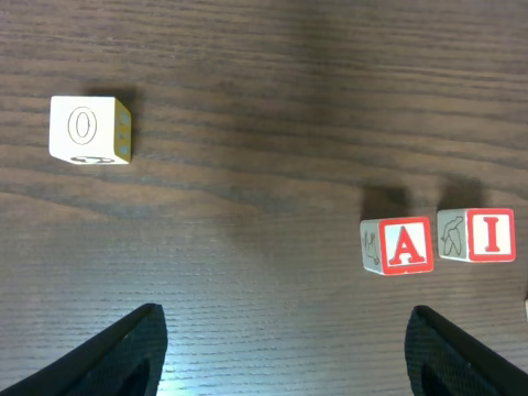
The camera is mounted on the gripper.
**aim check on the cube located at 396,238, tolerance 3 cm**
no

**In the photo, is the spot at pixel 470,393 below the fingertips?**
yes

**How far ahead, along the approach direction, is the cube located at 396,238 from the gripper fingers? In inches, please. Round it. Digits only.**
4

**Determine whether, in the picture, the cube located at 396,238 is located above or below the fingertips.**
above

